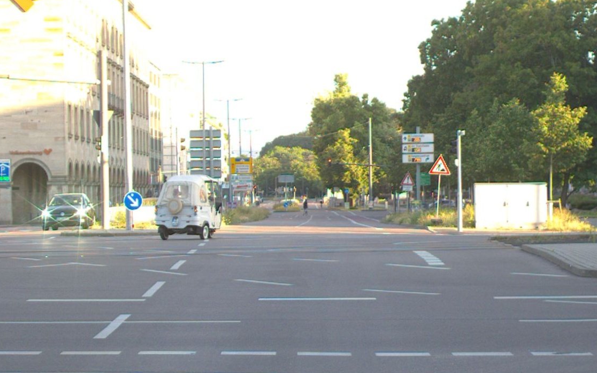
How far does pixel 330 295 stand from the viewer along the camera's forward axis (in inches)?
930

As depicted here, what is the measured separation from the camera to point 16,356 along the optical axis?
16239 mm

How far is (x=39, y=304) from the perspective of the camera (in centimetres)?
2231

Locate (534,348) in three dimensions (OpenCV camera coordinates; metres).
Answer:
(2.17, 1.48, 16.85)

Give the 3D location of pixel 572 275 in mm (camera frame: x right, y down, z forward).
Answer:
(3996, 1293, 26747)

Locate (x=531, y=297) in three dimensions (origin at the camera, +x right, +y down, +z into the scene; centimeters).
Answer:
(293, 138, 2297)

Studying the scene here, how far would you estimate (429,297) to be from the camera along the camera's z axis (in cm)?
2303

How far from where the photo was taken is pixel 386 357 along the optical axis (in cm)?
1614

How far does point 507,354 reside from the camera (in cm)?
1643

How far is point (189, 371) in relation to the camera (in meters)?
15.0

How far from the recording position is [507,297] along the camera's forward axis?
2306cm

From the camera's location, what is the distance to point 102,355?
1628 cm
